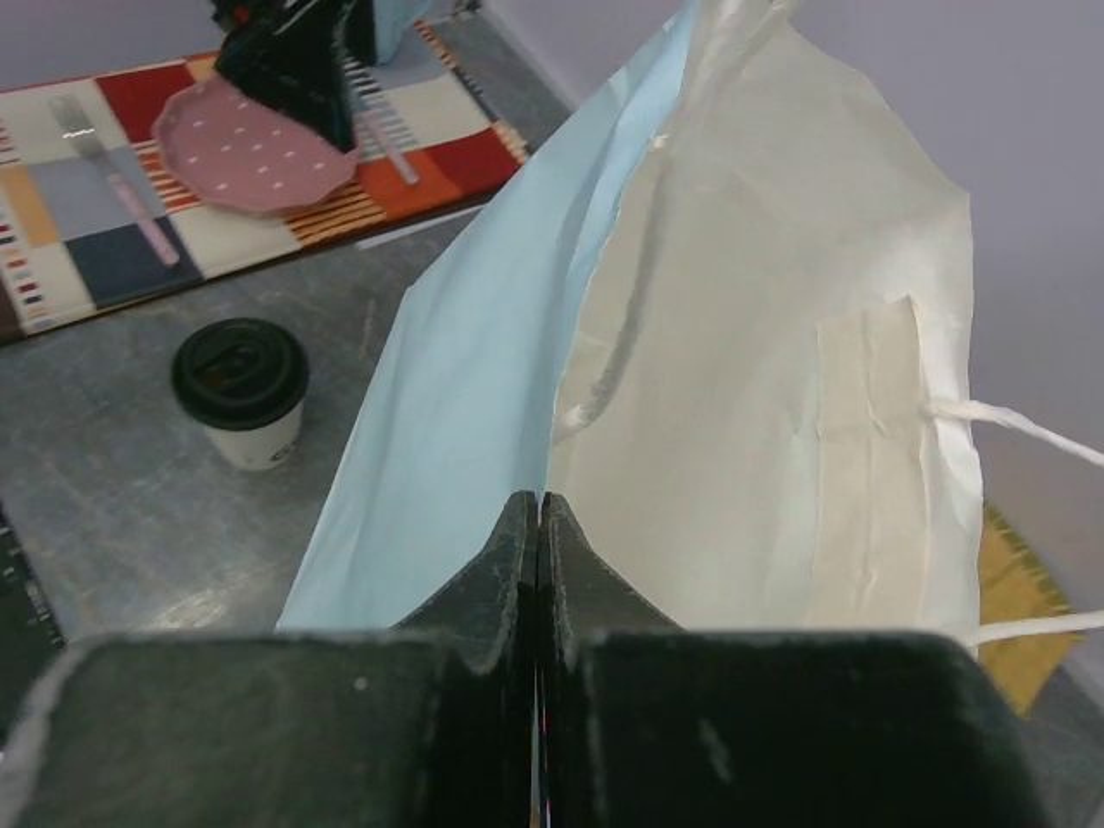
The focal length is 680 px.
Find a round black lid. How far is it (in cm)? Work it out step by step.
Position in the image: (238, 370)
Edge pixels: (173, 374), (307, 374)
Span in pixels = 307 - 173 = 134 px
Real span ≈ 8.6 cm
Distance = focal length * real span / span in pixels = 680 * 8.6 / 134 = 43.6 cm
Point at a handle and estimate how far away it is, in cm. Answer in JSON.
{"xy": [128, 197], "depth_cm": 63.0}
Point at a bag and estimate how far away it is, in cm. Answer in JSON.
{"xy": [765, 457], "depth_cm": 31.0}
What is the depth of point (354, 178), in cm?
71.6
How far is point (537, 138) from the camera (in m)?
0.823
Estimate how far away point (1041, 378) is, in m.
0.590
